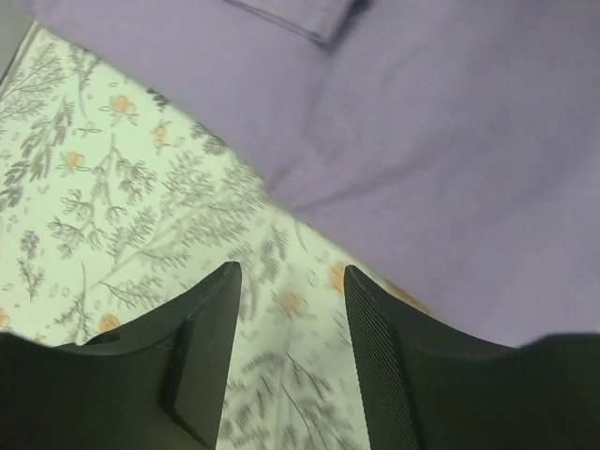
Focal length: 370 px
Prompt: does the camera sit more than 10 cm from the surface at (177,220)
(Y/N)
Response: Y.

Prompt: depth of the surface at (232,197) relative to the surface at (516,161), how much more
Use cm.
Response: Approx. 4.0 cm.

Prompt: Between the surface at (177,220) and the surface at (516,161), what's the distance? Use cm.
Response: Approx. 21.5 cm.

